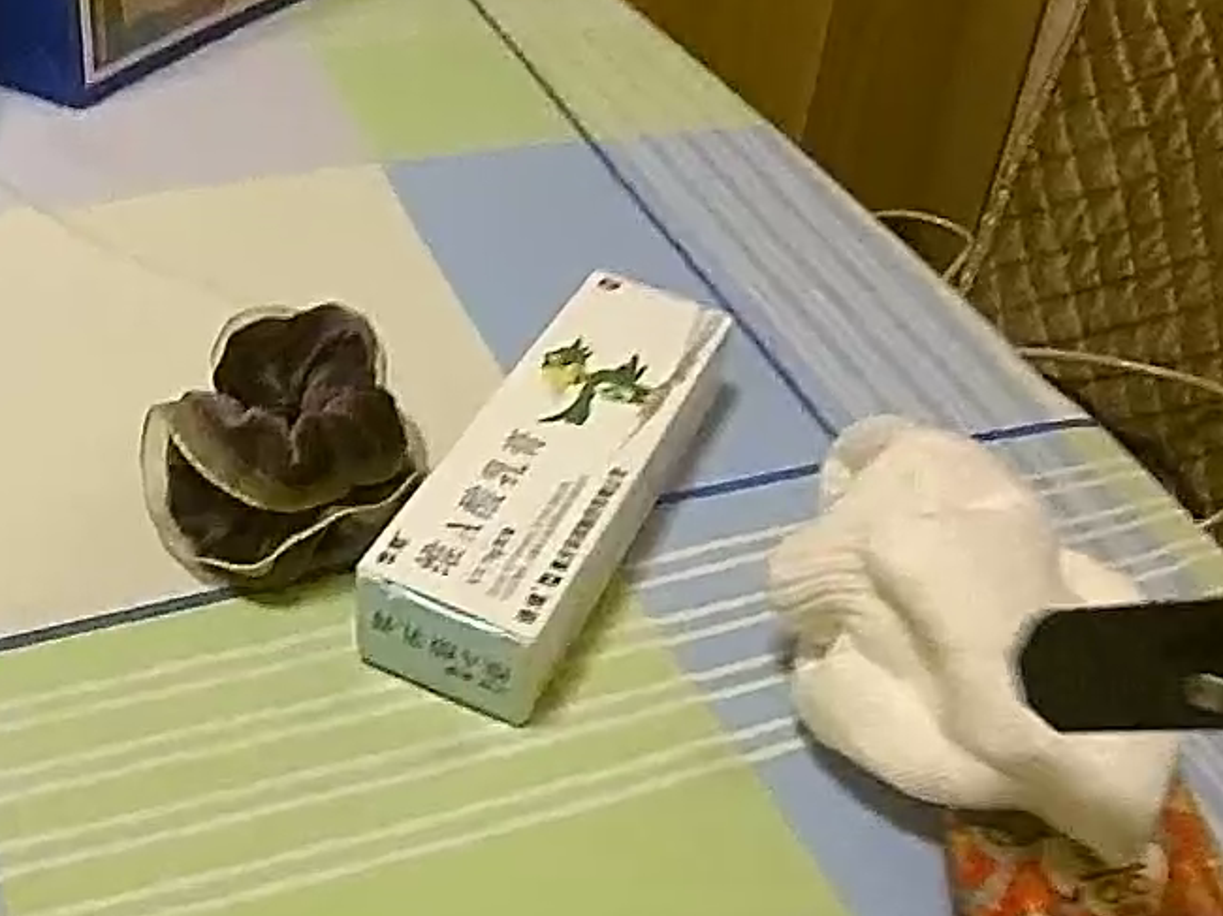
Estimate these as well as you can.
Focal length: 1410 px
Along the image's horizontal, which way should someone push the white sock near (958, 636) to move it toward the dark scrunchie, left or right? Left
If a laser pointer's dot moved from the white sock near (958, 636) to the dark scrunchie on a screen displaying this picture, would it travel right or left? Left
